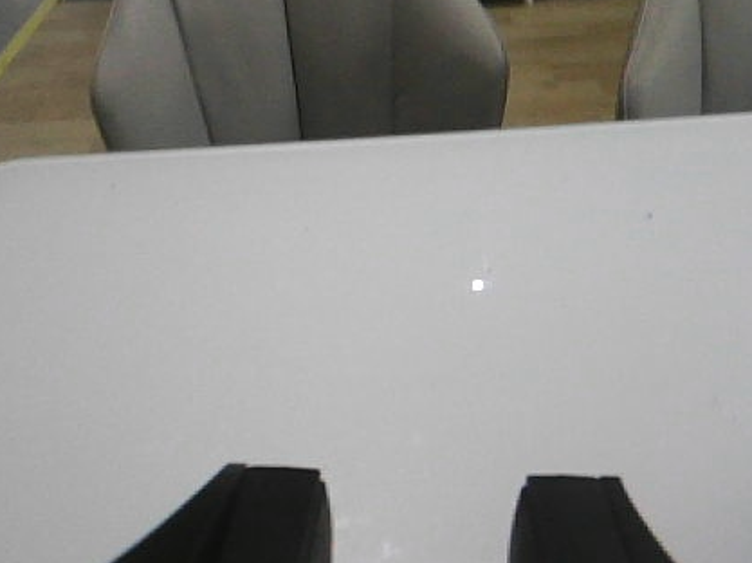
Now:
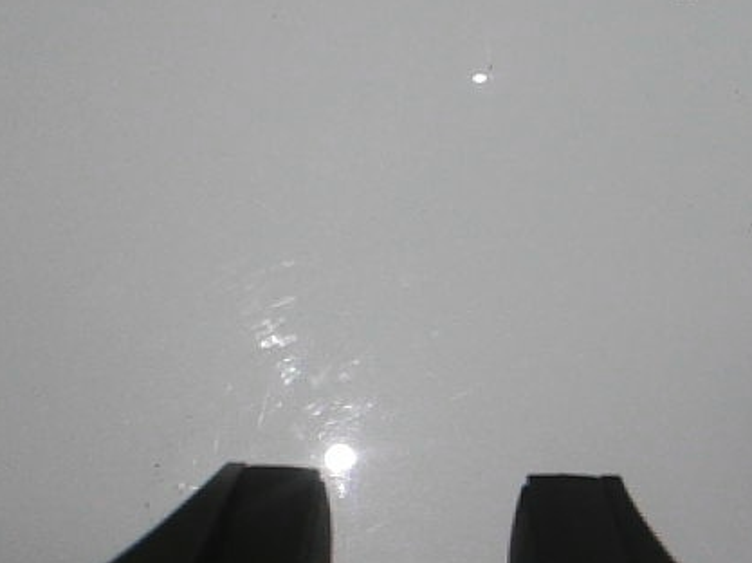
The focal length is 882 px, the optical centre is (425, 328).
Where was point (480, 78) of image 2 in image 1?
[478, 284]
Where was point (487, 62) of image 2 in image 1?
[486, 269]
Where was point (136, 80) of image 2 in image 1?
[188, 277]
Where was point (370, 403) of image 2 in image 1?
[388, 546]
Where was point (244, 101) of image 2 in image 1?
[280, 295]
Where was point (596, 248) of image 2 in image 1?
[582, 416]
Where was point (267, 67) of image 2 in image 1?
[300, 267]
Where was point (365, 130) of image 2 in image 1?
[383, 318]
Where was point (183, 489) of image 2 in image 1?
out of view
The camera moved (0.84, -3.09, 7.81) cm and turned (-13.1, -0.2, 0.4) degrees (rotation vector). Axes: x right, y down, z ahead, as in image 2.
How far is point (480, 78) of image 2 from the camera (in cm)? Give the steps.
Match in image 1: (478, 284)
Lens distortion: small
With the camera's turn undone = (478, 284) rotated by (13.1, 0.2, -0.4) degrees = (482, 75)
Disparity in y = 75 - 78 = -3 px, too small to triangulate
Estimated depth ≈ 60.1 cm
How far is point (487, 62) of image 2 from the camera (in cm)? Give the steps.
Match in image 1: (486, 269)
Lens distortion: small
With the camera's turn undone = (486, 269) rotated by (13.1, 0.2, -0.4) degrees = (491, 59)
Disparity in x = 491 - 487 = 4 px, too small to triangulate
Estimated depth ≈ 61.2 cm
